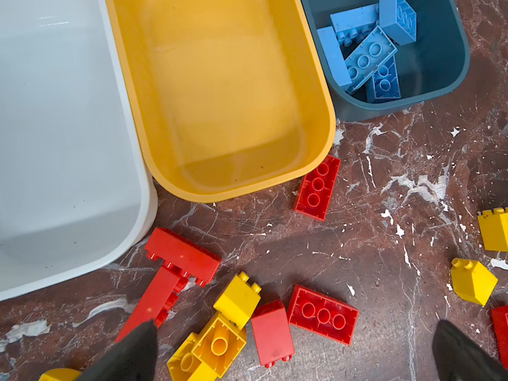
Where should a text box go to avoid covering the white tub at <29, 197>, left or right?
[A] right
[B] left

[A]

If the white tub at <29, 197> were pushed a little toward the right edge of the frame, would it get farther from the centre?
[A] yes
[B] no

[B]

